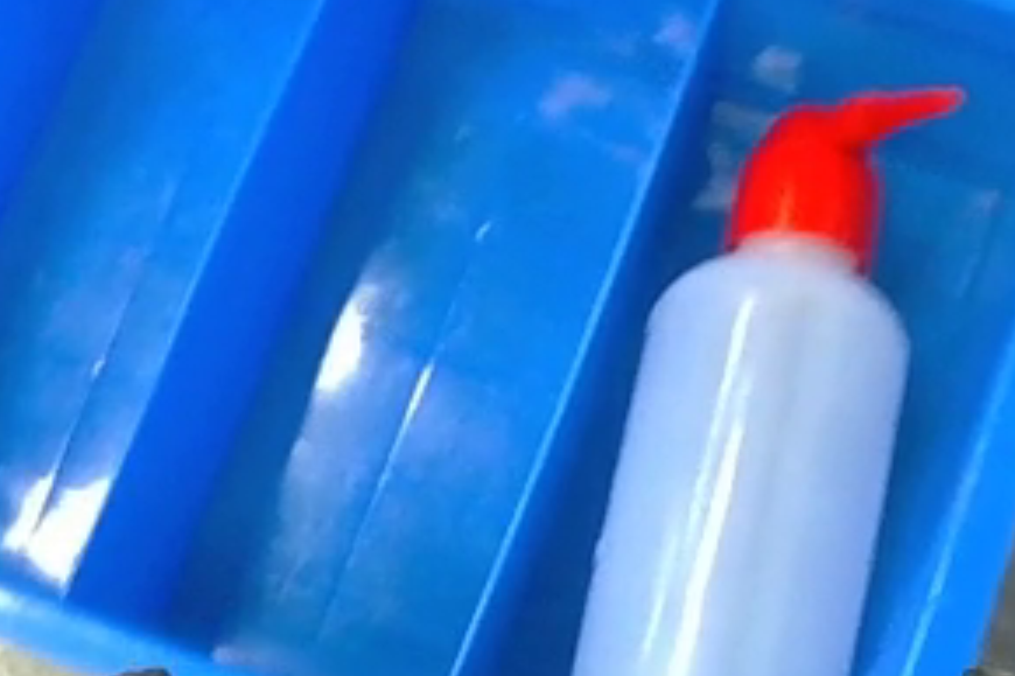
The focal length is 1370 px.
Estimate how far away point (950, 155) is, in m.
0.340
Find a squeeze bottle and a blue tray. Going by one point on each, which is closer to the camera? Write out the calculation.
Squeeze bottle: pixel (768, 401), depth ≈ 29.2 cm
Blue tray: pixel (99, 159), depth ≈ 36.0 cm
Comparison: 29.2 < 36.0
Answer: squeeze bottle
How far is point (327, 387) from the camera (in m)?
0.350
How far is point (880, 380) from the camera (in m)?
0.294
